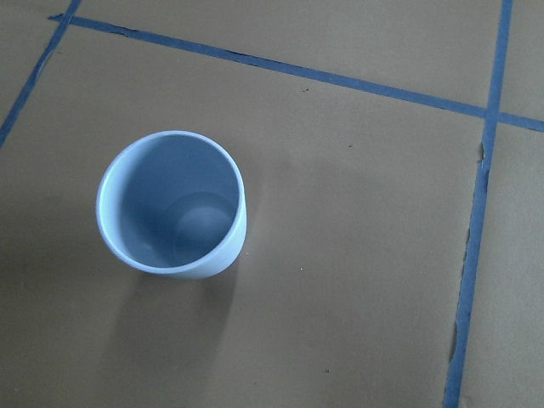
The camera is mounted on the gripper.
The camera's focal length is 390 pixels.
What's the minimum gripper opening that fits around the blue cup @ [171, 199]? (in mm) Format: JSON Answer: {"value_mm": 80}
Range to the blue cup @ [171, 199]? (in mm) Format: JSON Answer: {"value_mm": 294}
